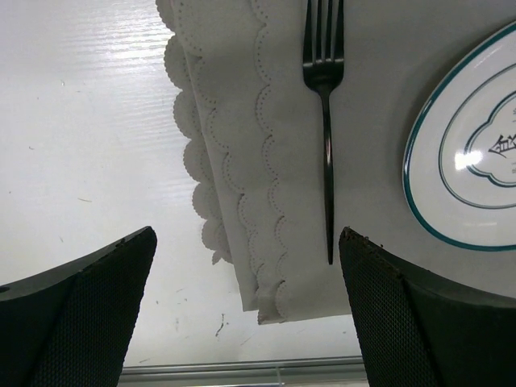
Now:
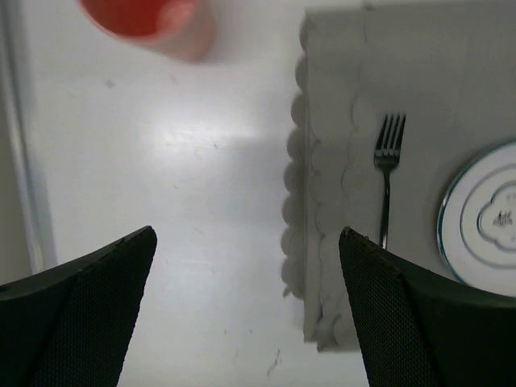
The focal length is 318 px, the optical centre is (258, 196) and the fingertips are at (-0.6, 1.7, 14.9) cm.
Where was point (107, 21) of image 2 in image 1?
out of view
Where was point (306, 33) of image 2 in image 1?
out of view
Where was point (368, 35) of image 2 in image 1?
out of view
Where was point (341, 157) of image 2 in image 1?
[248, 76]
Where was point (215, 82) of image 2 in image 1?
out of view
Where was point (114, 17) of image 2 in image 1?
out of view
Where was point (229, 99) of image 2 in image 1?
out of view
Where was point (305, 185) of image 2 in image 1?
[201, 125]
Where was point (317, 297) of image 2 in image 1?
[248, 267]
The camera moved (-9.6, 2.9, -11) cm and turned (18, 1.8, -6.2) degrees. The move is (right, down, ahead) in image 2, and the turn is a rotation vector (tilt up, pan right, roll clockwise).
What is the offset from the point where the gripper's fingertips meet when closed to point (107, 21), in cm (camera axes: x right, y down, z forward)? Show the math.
In image 1: out of view, so can't triangulate
Depth by eye ≈ 22.4 cm
Right of the camera ≈ -10.7 cm
Down from the camera ≈ -12.5 cm
From the fingertips = (right, down, depth) - fingertips = (-10.7, -12.5, 22.4) - (-0.6, 1.7, 14.9) = (-10.1, -14.2, 7.5) cm
Between the fingers? no
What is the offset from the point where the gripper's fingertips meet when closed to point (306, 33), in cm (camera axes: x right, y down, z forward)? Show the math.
In image 1: out of view, so can't triangulate
Depth by eye ≈ 29.5 cm
Right of the camera ≈ 4.6 cm
Down from the camera ≈ -15.3 cm
From the fingertips = (right, down, depth) - fingertips = (4.6, -15.3, 29.5) - (-0.6, 1.7, 14.9) = (5.2, -17.0, 14.6) cm
Between the fingers? no
